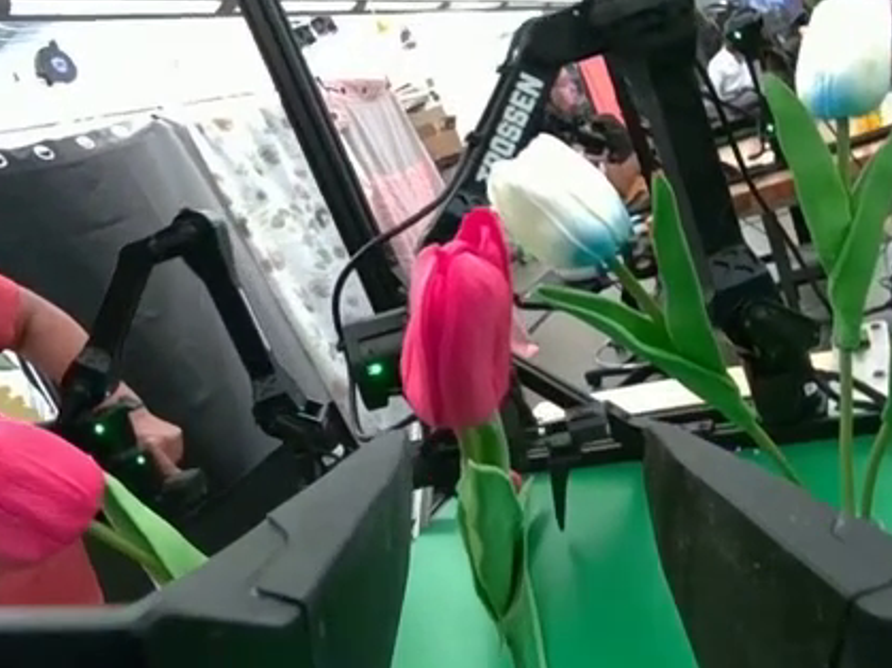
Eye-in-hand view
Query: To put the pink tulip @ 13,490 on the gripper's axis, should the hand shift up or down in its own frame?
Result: down
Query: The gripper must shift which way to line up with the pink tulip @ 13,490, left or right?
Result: left
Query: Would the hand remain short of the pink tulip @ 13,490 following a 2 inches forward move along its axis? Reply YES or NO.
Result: YES
